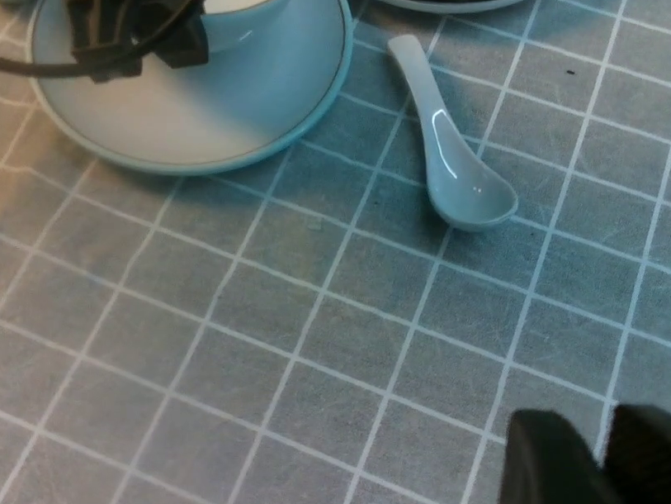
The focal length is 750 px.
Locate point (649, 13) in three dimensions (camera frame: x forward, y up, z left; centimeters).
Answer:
(46.6, 14.4, -19.0)

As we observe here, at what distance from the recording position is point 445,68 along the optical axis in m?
0.444

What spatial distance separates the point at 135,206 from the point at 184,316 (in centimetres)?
7.0

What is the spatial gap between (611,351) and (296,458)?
0.162m

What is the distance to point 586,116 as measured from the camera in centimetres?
43.2

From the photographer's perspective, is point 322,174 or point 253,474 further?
point 322,174

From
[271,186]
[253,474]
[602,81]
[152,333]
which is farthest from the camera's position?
[602,81]

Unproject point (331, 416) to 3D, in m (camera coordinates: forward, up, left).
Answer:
(0.352, -0.078, 0.002)

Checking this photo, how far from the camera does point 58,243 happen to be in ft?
1.270

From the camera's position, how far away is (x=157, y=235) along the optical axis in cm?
39.1

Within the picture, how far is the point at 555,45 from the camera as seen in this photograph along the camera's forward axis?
45.4 cm

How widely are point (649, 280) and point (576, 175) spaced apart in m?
0.068

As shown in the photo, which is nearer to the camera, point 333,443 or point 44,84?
point 333,443

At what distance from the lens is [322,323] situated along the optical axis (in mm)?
372

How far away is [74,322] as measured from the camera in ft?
1.209

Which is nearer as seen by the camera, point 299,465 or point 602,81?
point 299,465

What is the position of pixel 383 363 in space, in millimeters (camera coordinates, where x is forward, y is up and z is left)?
(362, -54, -23)

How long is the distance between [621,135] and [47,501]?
0.351 meters

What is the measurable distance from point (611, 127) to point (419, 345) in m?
0.172

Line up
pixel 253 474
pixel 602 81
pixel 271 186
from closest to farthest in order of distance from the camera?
pixel 253 474, pixel 271 186, pixel 602 81

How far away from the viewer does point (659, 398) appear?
0.361 meters

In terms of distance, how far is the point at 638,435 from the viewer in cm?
10.9

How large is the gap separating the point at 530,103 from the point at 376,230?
0.122 meters
